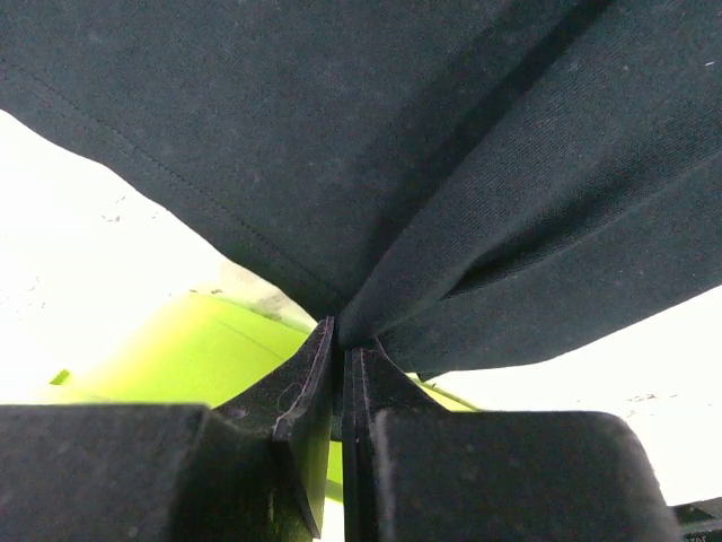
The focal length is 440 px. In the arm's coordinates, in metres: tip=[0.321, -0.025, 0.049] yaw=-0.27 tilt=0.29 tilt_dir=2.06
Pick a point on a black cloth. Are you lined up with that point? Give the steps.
Black cloth: pixel (482, 181)
Going straight down, the gripper lands at: (366, 267)
Error right in the image ≈ 0.037 m
Error up in the image ≈ 0.051 m
Image right, in the arm's axes = (cos(yaw), sin(yaw)) = (cos(-0.27), sin(-0.27)) = (0.964, -0.267)
Image up, in the arm's axes = (-sin(yaw), cos(yaw)) = (0.267, 0.964)
Move = error right × image right + error up × image up = 0.037 × (0.964, -0.267) + 0.051 × (0.267, 0.964) = (0.049, 0.039) m
Goal = tip + move = (0.321, -0.025) + (0.049, 0.039) = (0.370, 0.014) m
Distance to move = √(0.049² + 0.039²) = 0.063 m
Lined up (within 0.02 m)? 0.063 ≥ 0.02, so no
